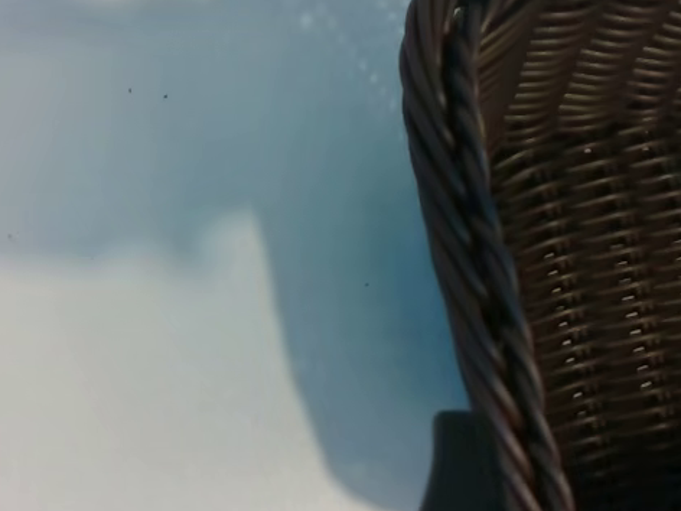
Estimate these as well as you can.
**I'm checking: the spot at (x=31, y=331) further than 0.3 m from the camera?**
No

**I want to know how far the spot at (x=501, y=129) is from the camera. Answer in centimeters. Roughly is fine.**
Approximately 16 cm

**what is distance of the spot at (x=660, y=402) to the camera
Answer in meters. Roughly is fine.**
Approximately 0.17 m

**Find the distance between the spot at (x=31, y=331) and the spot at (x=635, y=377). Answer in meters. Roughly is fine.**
Approximately 0.13 m

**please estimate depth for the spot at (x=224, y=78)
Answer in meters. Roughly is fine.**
Approximately 0.15 m

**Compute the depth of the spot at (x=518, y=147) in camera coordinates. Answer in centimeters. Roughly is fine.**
Approximately 16 cm

